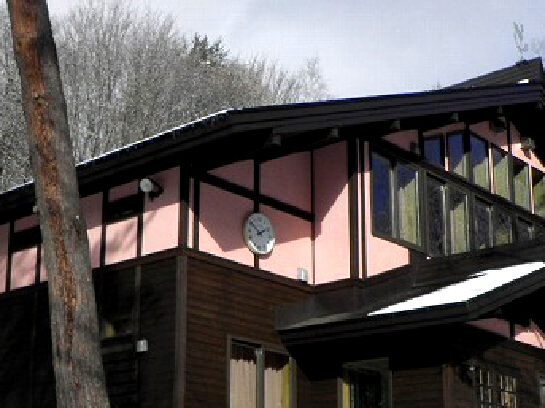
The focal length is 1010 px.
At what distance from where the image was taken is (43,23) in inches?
392

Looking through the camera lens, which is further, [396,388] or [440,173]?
[440,173]

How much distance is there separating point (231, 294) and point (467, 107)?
546 cm

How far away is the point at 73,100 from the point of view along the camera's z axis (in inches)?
1194

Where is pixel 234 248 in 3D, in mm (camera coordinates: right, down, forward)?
(-573, 665, 15019)

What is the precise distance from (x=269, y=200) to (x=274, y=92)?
67.6 ft

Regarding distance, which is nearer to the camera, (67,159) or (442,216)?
(67,159)

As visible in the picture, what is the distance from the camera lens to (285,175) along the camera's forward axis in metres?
16.1

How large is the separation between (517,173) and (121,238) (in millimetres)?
8551

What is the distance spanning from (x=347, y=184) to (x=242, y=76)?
19.8 meters

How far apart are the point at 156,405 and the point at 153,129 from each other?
16925 mm

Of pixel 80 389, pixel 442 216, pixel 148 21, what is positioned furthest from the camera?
pixel 148 21

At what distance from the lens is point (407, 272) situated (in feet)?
50.4

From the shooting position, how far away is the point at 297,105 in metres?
14.5

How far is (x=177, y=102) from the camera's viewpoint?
101 feet

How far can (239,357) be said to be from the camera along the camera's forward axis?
14.7 meters

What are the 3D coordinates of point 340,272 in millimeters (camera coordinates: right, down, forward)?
(1058, 1070, 15804)

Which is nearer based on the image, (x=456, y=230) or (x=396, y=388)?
(x=396, y=388)

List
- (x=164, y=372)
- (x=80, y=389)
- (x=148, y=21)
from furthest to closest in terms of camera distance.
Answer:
(x=148, y=21), (x=164, y=372), (x=80, y=389)

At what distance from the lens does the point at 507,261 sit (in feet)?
51.9

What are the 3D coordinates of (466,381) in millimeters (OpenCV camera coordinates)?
(2780, 2565, 14612)

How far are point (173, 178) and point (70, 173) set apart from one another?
5050 millimetres

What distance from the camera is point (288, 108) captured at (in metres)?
14.4
